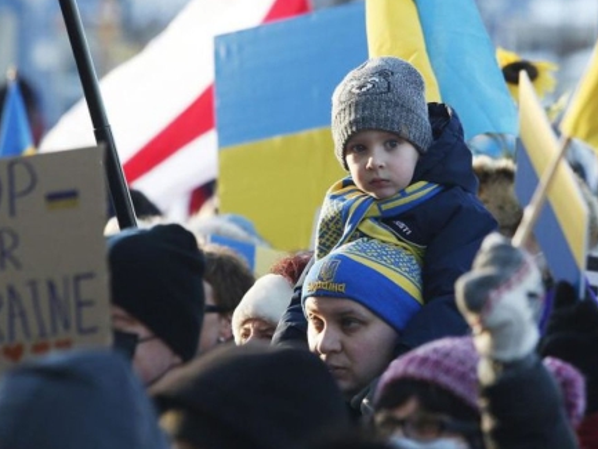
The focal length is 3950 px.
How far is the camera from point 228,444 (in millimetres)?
6725

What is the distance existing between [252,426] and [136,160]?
8850mm

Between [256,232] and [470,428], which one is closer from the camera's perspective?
[470,428]

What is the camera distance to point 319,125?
44.4ft

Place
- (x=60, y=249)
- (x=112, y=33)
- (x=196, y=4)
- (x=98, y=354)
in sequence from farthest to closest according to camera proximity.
(x=112, y=33), (x=196, y=4), (x=60, y=249), (x=98, y=354)

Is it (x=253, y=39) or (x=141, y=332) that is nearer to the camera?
(x=141, y=332)

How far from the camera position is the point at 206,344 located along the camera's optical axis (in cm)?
897

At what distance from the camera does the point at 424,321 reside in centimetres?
884

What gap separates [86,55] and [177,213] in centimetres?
717

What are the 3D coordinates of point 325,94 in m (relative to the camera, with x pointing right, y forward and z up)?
(0.09, 13.63, 0.45)

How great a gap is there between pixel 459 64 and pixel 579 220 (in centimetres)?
403

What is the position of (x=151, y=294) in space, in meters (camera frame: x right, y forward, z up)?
(-0.30, 7.96, -0.14)

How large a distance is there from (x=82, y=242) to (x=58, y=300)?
0.13 meters

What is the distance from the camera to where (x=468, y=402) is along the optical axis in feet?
22.7

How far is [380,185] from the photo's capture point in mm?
9608

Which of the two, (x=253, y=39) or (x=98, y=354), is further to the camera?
(x=253, y=39)

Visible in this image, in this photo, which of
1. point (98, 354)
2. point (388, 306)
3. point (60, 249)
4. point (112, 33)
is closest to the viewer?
point (98, 354)

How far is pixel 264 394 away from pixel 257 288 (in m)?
3.41

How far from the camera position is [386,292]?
8.94 meters

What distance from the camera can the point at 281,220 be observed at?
13511mm

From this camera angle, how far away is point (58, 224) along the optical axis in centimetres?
750

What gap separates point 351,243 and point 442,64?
271cm

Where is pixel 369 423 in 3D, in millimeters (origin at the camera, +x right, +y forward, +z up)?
(134, 7525, -379)
